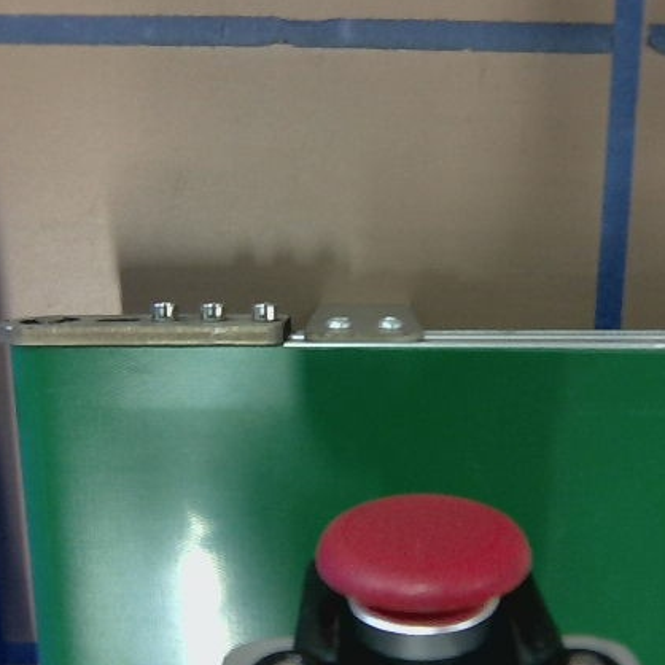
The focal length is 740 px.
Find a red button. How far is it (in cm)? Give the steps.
Location: (403, 554)
Opposite edges: (317, 556), (530, 556)
Span in the image = 530 - 317 = 213 px
Physical span ~ 4.1 cm
Distance = focal length * physical span / span in the image = 740 * 4.1 / 213 = 14.2 cm
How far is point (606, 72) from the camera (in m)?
0.258
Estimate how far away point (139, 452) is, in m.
0.213
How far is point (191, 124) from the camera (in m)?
0.262
